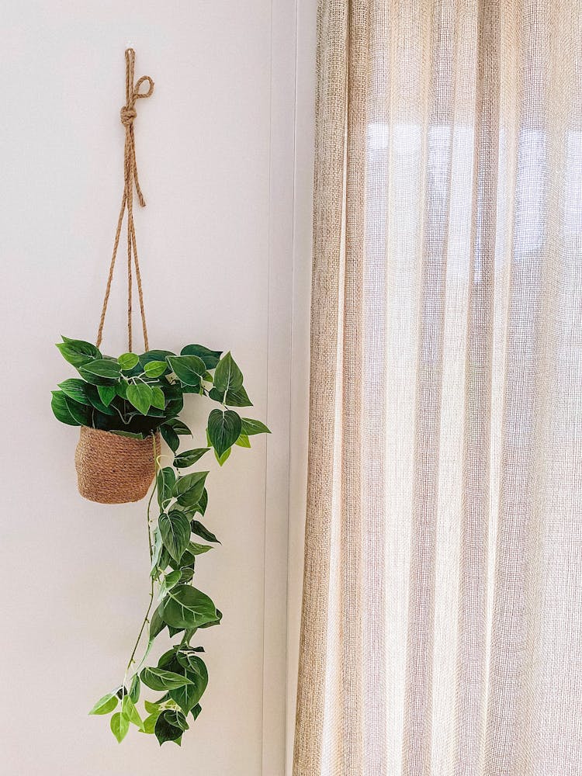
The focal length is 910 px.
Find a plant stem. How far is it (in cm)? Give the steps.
Position in the image: (151, 556)
Endpoints: (123, 684), (154, 434)
Size in pixels = √((154 - 123)² + (684 - 434)²) = 252 px
True size ≈ 45.3 cm
Depth = focal length · true size / size in pixels = 910 · 45.3 / 252 = 163.6 cm
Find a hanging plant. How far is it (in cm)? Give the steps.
Position in the image: (135, 468)
Endpoints: (126, 53), (177, 743)
Size in pixels = √((177 - 126)² + (743 - 53)²) = 692 px
True size ≈ 117.9 cm
Depth = focal length · true size / size in pixels = 910 · 117.9 / 692 = 155.0 cm
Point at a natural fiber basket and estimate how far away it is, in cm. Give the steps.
Position in the image: (114, 466)
Endpoints: (74, 460), (154, 472)
Size in pixels = √((154 - 74)² + (472 - 460)²) = 81 px
True size ≈ 13.8 cm
Depth = focal length · true size / size in pixels = 910 · 13.8 / 81 = 155.0 cm
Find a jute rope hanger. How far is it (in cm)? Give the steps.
Position in the image: (129, 199)
Endpoints: (129, 348), (133, 50)
Size in pixels = √((133 - 129)² + (348 - 50)²) = 298 px
True size ≈ 55.1 cm
Depth = focal length · true size / size in pixels = 910 · 55.1 / 298 = 168.3 cm
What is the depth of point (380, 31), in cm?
158.6
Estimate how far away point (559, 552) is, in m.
1.428
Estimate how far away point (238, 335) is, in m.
1.762
